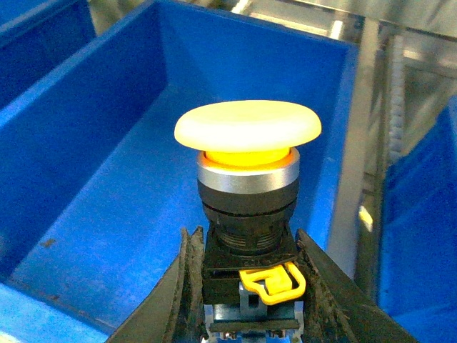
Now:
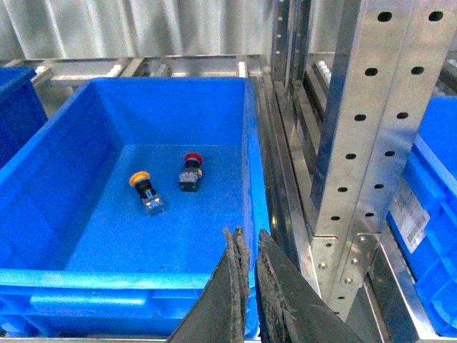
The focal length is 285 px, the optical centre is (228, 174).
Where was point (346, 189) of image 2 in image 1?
out of view
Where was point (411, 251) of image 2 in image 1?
out of view
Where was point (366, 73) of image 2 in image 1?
out of view
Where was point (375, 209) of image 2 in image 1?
out of view
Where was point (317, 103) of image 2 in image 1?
out of view
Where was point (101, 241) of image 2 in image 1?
hidden
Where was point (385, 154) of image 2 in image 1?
out of view
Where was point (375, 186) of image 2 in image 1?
out of view
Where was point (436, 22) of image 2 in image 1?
out of view
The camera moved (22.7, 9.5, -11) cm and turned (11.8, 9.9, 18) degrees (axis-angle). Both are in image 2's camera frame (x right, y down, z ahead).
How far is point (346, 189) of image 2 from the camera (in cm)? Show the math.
Match in image 1: out of view, so can't triangulate
Depth ~ 35.3 cm
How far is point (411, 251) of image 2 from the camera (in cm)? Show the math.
Match in image 1: out of view, so can't triangulate
Depth ~ 39.6 cm
